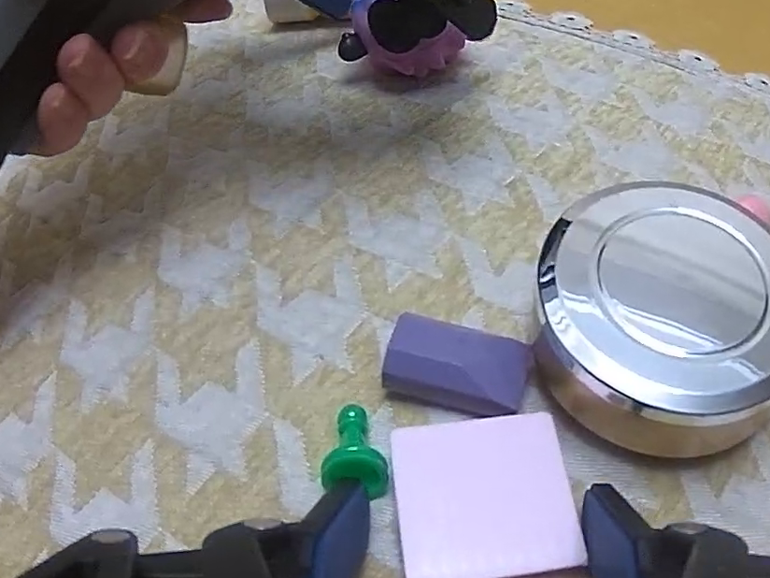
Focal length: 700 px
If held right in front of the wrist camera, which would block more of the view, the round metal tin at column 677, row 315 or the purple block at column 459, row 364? The round metal tin
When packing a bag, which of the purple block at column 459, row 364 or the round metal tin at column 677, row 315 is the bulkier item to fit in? The round metal tin
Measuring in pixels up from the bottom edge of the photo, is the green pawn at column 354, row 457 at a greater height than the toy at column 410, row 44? No
